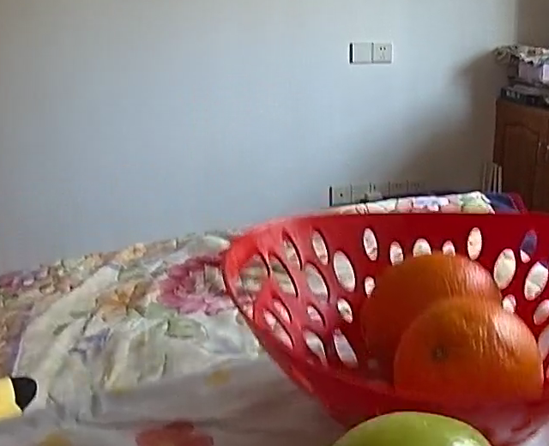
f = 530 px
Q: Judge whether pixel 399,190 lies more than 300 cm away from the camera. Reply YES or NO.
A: NO
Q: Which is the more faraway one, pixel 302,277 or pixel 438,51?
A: pixel 438,51
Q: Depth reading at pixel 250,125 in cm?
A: about 206 cm
